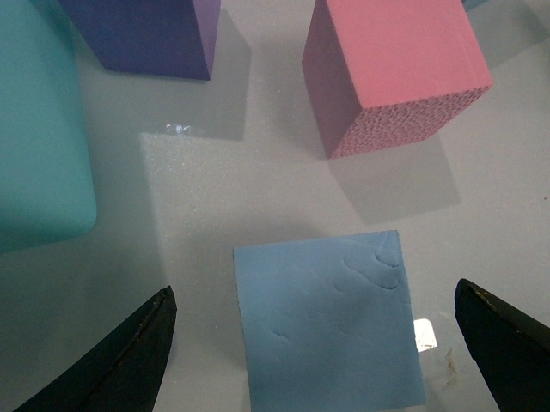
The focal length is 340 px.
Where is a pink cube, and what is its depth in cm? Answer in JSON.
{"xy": [394, 68], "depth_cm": 13.7}
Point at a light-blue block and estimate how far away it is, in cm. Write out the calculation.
Pixel: (325, 302)
Endpoints: (244, 336), (412, 316)
Size in the image = sqrt((412 - 244)^2 + (336 - 316)^2) = 169 px
Real size ≈ 5.7 cm
Depth = focal length * real size / size in the image = 340 * 5.7 / 169 = 11.5 cm
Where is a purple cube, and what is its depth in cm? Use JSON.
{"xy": [161, 38], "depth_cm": 15.9}
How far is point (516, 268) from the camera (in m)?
0.190
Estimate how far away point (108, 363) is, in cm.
7.0
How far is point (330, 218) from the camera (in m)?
0.188
